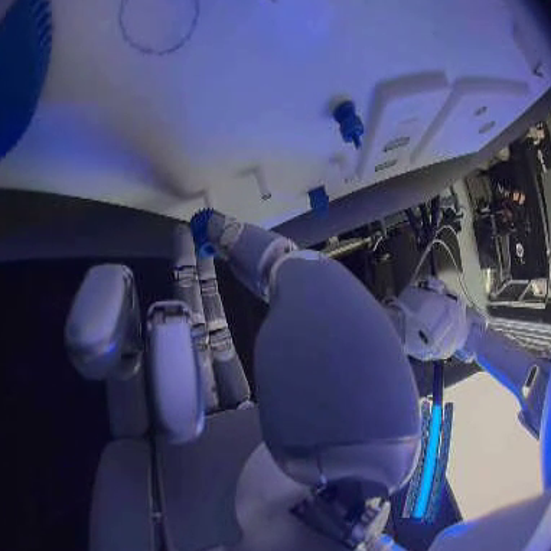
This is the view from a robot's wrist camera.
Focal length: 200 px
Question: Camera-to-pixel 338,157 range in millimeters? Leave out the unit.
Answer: 153

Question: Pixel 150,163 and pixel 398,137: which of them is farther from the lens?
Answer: pixel 398,137

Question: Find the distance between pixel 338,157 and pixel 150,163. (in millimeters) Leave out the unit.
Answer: 142

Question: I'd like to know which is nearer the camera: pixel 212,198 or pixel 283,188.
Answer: pixel 212,198

